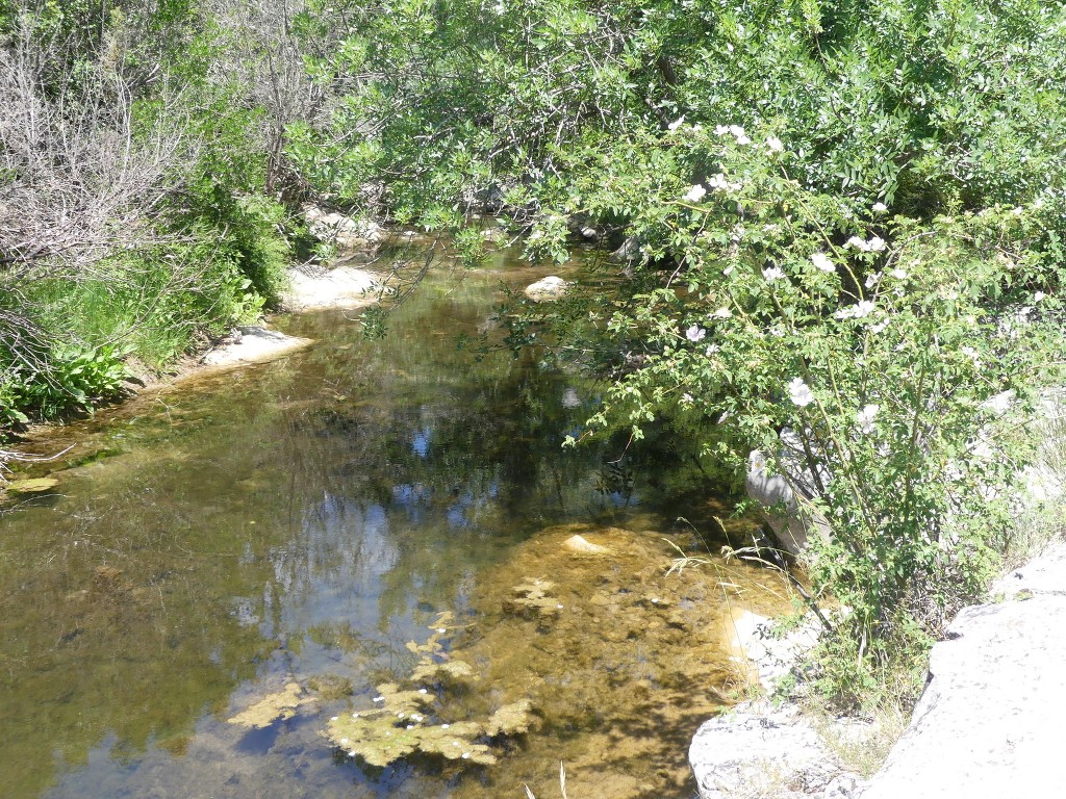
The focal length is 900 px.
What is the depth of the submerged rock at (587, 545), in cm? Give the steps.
Edges: (569, 537), (603, 554)
Physical size ≈ 30.0 cm
Size in the image = sqrt((603 - 569)^2 + (554 - 537)^2) = 38 px
Distance from the camera = focal length * physical size / size in the image = 900 * 30.0 / 38 = 710.5 cm
